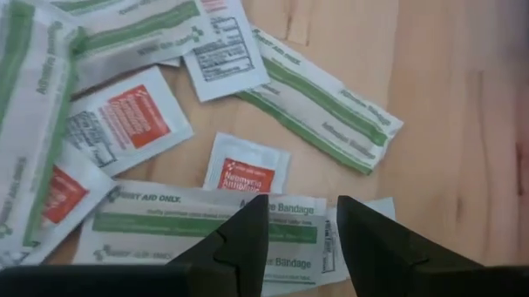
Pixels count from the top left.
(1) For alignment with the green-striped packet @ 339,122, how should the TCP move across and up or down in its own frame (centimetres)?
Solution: Right by 1.8 cm, up by 2.5 cm
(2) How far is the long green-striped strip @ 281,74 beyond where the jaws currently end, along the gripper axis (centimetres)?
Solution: 3.8 cm
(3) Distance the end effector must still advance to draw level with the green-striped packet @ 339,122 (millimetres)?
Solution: 33 mm
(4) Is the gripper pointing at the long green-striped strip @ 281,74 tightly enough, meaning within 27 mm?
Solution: No
